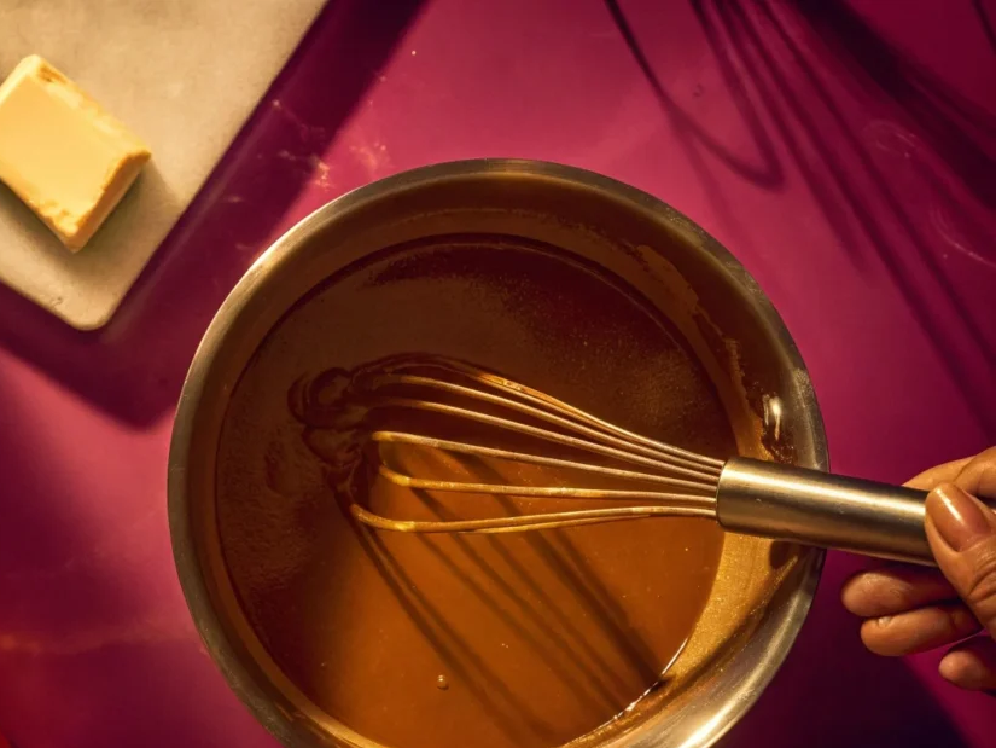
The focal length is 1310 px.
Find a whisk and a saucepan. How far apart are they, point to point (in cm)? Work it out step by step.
Whisk: pixel (595, 440), depth ≈ 41.6 cm
Saucepan: pixel (746, 566), depth ≈ 41.2 cm
Difference across the image ≈ 6.1 cm
Depth difference = 41.6 - 41.2 = 0.4 cm
Total distance = sqrt(difference across the image^2 + depth difference^2) = sqrt(6.1^2 + 0.4^2) = 6.1 cm
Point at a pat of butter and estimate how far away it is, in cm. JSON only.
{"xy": [57, 149], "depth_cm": 42.8}
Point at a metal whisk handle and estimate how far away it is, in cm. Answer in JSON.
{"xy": [823, 510], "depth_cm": 35.5}
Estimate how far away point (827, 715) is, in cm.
44.5
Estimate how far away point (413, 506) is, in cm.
42.4
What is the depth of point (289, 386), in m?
0.424
